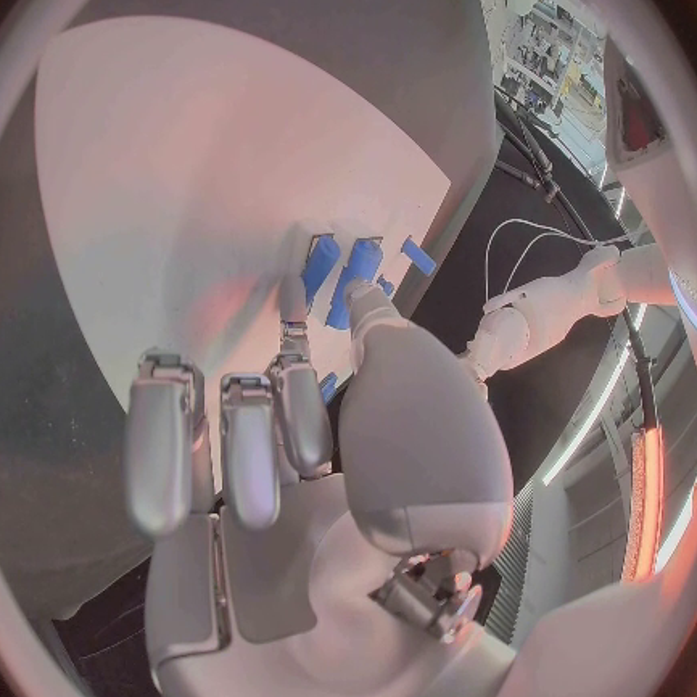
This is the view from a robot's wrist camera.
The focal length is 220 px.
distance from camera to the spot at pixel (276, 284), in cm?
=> Around 12.8 cm.
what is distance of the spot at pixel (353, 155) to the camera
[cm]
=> About 10.9 cm.
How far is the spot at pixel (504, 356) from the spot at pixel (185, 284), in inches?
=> Best guess: 18.3 in.
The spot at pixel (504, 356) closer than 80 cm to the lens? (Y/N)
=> Y.
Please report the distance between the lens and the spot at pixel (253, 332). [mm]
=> Depth: 137 mm.
